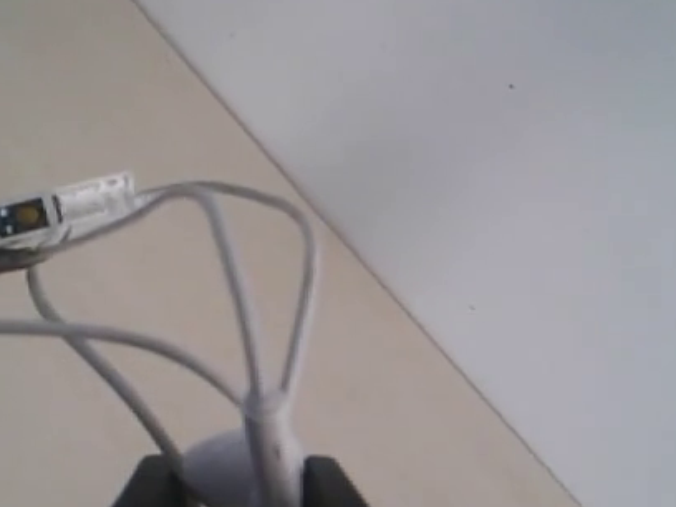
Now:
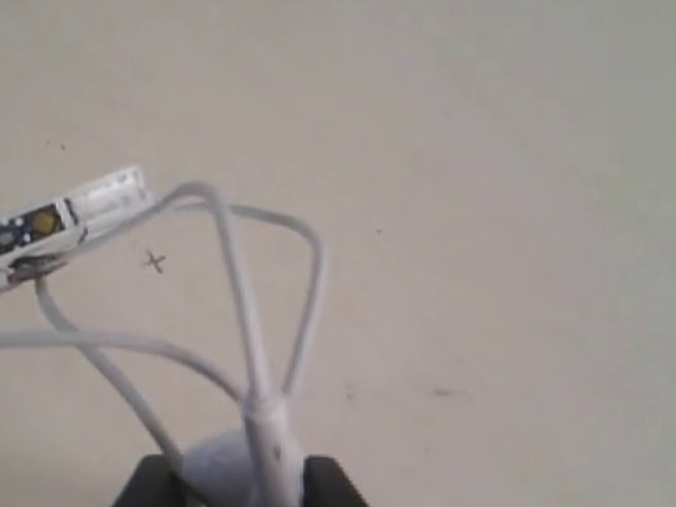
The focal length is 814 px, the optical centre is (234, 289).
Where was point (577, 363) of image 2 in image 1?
out of view
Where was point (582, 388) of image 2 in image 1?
out of view
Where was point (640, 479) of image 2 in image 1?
out of view
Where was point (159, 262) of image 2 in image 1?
out of view
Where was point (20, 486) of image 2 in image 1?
out of view
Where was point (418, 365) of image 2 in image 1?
out of view
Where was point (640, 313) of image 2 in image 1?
out of view
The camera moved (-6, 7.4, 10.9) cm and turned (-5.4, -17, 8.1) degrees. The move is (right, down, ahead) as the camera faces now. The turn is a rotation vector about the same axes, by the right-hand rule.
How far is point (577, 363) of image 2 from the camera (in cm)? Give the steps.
Match in image 1: out of view, so can't triangulate
Depth by eye ≈ 28.8 cm
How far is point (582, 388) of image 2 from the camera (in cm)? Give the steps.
Match in image 1: out of view, so can't triangulate
Depth by eye ≈ 28.4 cm
